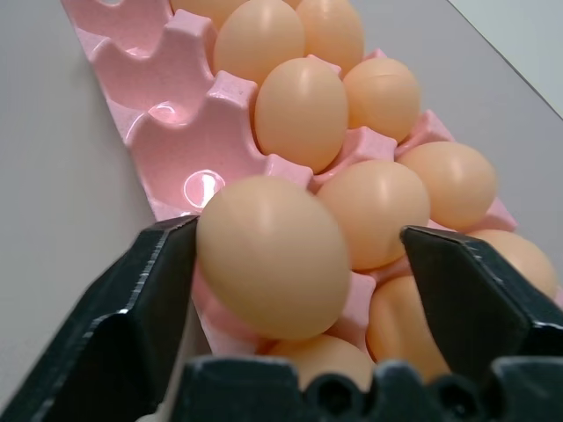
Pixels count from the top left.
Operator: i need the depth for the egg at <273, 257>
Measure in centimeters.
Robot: 8.2 centimeters
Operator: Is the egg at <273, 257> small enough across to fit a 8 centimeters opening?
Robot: yes
